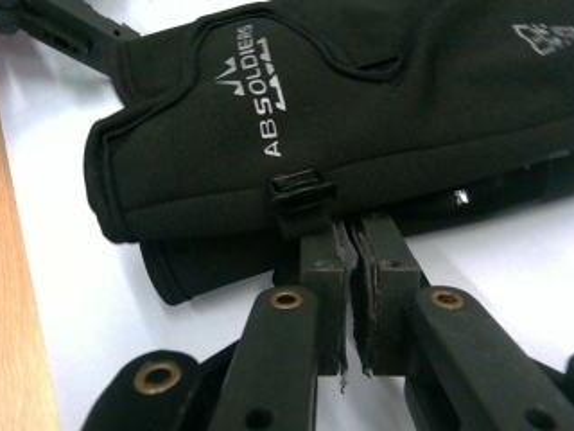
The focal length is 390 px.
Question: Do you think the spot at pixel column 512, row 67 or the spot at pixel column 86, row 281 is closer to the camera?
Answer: the spot at pixel column 512, row 67

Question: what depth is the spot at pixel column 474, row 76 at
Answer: around 95 mm

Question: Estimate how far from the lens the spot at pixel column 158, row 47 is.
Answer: around 136 mm

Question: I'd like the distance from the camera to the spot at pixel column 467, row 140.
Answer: around 90 mm

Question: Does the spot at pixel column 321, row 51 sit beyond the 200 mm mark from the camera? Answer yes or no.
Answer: no

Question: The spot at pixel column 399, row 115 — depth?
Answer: around 92 mm

